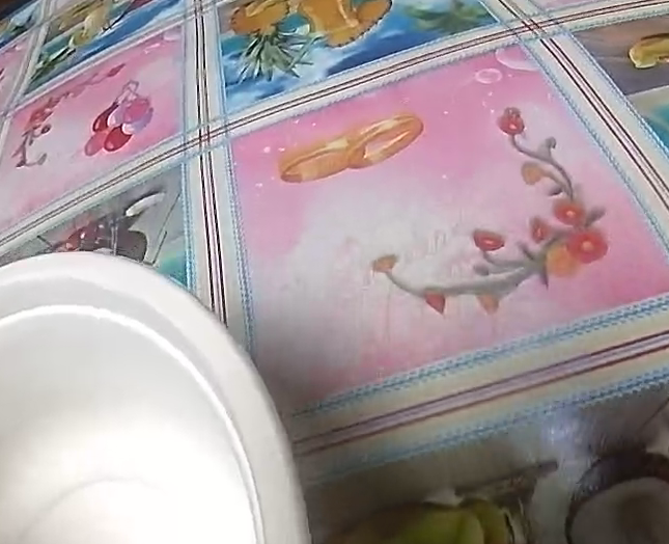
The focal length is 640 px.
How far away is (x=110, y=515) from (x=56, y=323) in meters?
0.053

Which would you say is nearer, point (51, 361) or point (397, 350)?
point (51, 361)

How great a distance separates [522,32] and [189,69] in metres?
0.161

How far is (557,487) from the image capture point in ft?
0.436

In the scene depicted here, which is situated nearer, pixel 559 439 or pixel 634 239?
pixel 559 439

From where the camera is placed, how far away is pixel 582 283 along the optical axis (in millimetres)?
165

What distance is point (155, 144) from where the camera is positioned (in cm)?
27.3

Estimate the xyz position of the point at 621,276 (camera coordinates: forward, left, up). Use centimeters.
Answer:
(16.2, -7.8, 0.3)

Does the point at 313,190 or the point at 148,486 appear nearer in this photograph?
the point at 148,486

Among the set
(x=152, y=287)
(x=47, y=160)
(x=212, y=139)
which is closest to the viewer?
(x=152, y=287)

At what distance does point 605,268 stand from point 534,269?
0.020m

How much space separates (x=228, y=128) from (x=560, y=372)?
6.63 inches

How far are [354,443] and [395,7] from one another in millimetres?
215

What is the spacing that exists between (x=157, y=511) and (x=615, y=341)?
123 millimetres

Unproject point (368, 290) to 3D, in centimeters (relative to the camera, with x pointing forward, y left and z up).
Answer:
(18.6, -1.0, -0.5)

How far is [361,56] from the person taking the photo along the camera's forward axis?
0.265 metres

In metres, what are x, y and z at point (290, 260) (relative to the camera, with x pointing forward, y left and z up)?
(0.203, 0.014, 0.004)

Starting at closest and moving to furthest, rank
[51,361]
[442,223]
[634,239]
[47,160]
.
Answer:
[51,361]
[634,239]
[442,223]
[47,160]

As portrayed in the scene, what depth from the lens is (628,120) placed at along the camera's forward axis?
19.7 centimetres

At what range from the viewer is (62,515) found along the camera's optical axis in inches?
6.01

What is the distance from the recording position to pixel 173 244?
22.7 centimetres

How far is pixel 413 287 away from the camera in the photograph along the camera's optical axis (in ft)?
0.594

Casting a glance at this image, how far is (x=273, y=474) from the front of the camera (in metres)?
0.095
